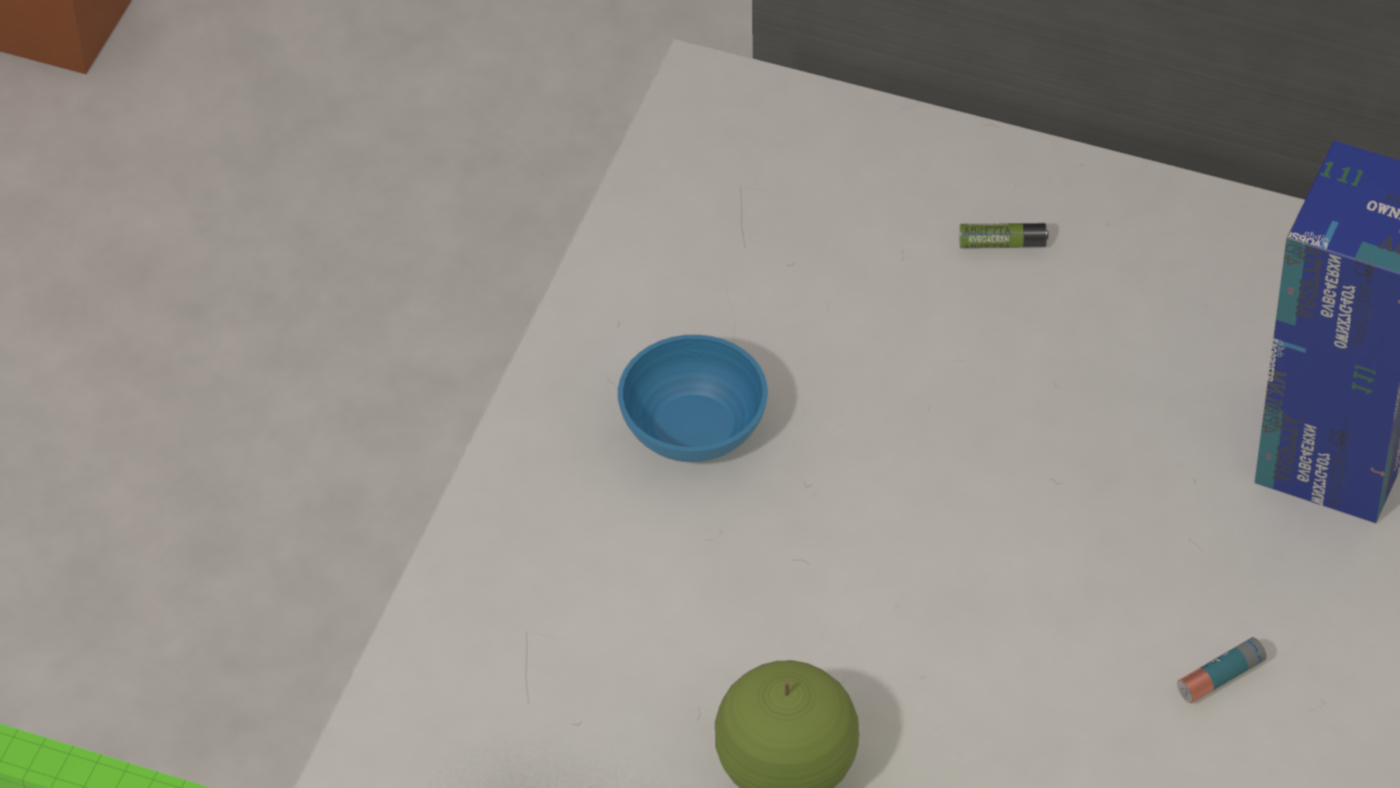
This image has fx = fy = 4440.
Question: what depth is the battery seen at (1003, 235) at
I need it in meters. A rough figure will do. Return JSON.
Answer: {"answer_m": 2.6}

Question: Tell which is farther away: point (761, 768) or point (836, 99). Return JSON.
Answer: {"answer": "point (836, 99)"}

Question: Give the depth of the bowl seen at (692, 397) relative to the camera. I need it in meters. A rough figure will do. Return JSON.
Answer: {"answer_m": 2.5}

